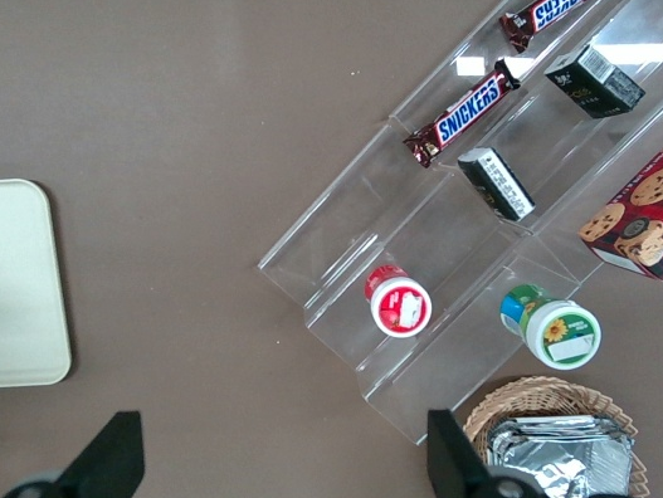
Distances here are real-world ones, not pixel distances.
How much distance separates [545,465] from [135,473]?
596 millimetres

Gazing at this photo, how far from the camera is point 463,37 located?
568 mm

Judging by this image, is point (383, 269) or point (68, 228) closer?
point (383, 269)

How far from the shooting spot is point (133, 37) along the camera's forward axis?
0.565 meters

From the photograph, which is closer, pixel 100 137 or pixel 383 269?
pixel 383 269

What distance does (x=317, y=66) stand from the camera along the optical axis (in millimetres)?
572

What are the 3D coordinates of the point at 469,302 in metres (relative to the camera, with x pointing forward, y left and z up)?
(0.514, -0.141, -0.055)

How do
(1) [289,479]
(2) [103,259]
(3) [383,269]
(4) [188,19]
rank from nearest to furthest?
1. (3) [383,269]
2. (4) [188,19]
3. (2) [103,259]
4. (1) [289,479]

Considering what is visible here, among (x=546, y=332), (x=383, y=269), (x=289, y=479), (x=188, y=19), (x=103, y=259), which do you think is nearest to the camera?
(x=546, y=332)

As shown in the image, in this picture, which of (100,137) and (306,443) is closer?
(100,137)

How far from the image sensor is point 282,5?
0.562 meters

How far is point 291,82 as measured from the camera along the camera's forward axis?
574 millimetres

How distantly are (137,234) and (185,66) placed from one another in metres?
0.208

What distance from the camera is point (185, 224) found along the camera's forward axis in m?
0.604

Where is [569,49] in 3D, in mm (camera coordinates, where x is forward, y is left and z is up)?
(539, -253, 213)

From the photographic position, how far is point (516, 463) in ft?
1.983

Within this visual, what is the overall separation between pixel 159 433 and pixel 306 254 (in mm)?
304

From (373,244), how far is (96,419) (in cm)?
42.3

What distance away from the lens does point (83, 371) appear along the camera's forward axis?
2.082ft

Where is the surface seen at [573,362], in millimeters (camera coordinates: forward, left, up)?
(397, -188, -89)

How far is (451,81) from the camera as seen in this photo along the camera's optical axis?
57.4 cm

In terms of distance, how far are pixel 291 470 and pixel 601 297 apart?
1.475 ft

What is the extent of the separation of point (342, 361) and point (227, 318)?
0.155 metres
